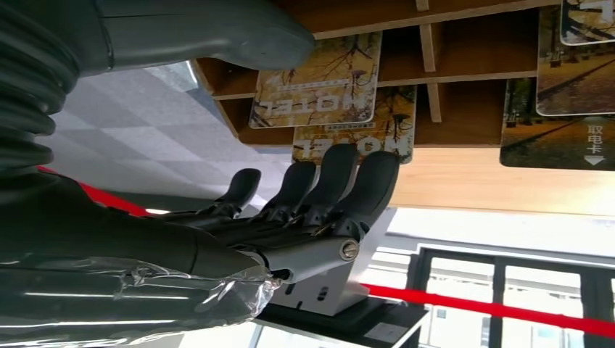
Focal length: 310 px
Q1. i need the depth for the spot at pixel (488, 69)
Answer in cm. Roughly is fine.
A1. 12 centimetres

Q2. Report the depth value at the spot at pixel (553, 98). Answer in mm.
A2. 114 millimetres

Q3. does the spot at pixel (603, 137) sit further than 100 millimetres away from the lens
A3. yes

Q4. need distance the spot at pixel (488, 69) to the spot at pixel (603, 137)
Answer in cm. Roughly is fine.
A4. 5 centimetres

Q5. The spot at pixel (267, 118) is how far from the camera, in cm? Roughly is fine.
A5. 15 centimetres

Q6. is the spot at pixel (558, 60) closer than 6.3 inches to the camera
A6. yes

